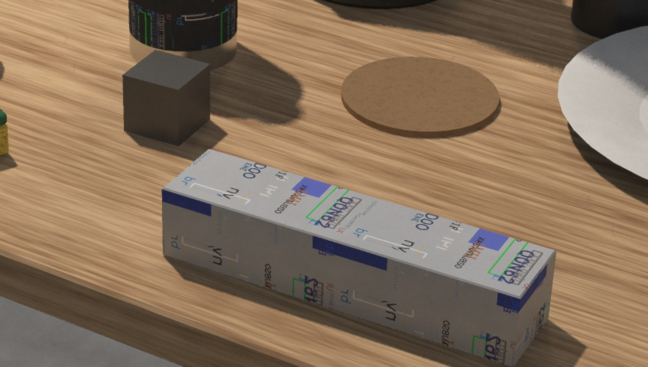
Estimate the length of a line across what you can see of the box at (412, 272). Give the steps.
Physical size ≈ 20.0 cm
Endpoints: (162, 199), (548, 313)
Size in the image = √((548 - 162)² + (313 - 199)²) = 402 px
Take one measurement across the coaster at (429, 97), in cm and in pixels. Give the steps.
Physical size ≈ 9.3 cm
Endpoints: (341, 97), (498, 97)
Size in the image = 498 - 341 = 157 px
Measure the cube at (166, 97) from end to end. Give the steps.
Physical size ≈ 5.3 cm
Endpoints: (166, 53), (166, 142)
Size in the image = 142 - 53 = 89 px
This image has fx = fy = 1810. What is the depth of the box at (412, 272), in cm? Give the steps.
Depth = focal length × physical size / size in the image = 1810 × 20.0 / 402 = 90.0 cm
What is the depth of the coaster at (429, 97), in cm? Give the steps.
Depth = focal length × physical size / size in the image = 1810 × 9.3 / 157 = 107.2 cm
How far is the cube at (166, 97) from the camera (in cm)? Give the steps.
Depth = focal length × physical size / size in the image = 1810 × 5.3 / 89 = 107.8 cm
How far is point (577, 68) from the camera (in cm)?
108.8
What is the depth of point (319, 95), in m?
1.08
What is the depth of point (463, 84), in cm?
108.7
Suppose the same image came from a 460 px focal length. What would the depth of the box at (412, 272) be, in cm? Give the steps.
Depth = focal length × physical size / size in the image = 460 × 20.0 / 402 = 22.9 cm
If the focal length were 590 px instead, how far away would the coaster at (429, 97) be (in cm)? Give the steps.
Depth = focal length × physical size / size in the image = 590 × 9.3 / 157 = 34.9 cm
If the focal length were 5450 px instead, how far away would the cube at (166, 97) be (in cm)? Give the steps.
Depth = focal length × physical size / size in the image = 5450 × 5.3 / 89 = 324.6 cm
